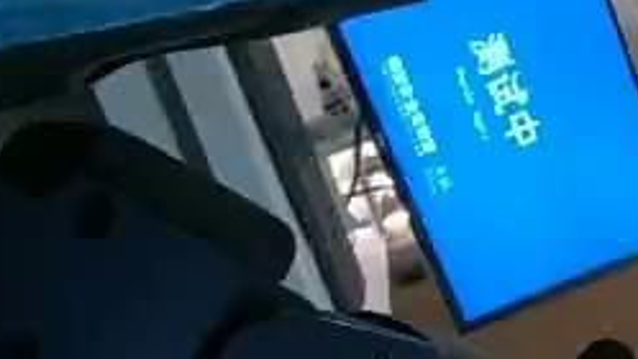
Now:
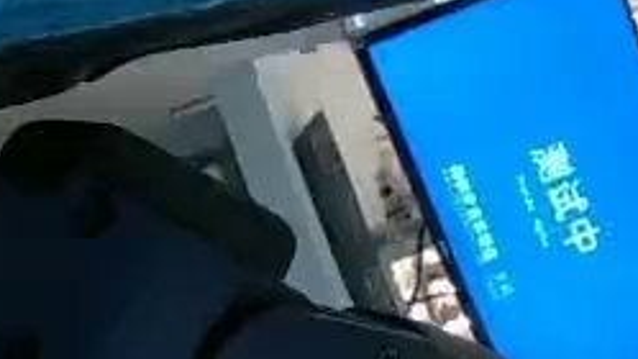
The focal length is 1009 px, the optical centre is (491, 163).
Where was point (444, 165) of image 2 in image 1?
[382, 58]
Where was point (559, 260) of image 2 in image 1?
[499, 153]
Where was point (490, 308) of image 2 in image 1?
[429, 203]
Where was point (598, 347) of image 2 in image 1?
[537, 241]
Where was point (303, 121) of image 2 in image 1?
hidden
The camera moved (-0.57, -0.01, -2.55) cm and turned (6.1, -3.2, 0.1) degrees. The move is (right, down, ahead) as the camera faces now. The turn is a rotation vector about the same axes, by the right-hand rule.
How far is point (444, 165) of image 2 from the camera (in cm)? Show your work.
In image 1: (382, 58)
Lens distortion: small
With the camera's turn undone = (382, 58) rotated by (-6.1, 3.2, -0.1) degrees = (439, 166)
Shift in x = 439 − 444 = -5 px, too small to triangulate
Depth by eye ≈ 127.6 cm
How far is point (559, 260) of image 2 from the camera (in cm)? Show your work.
In image 1: (499, 153)
Lens distortion: small
With the camera's turn undone = (499, 153) rotated by (-6.1, 3.2, -0.1) degrees = (556, 261)
Shift in x = 556 − 559 = -3 px, too small to triangulate
Depth by eye ≈ 129.9 cm
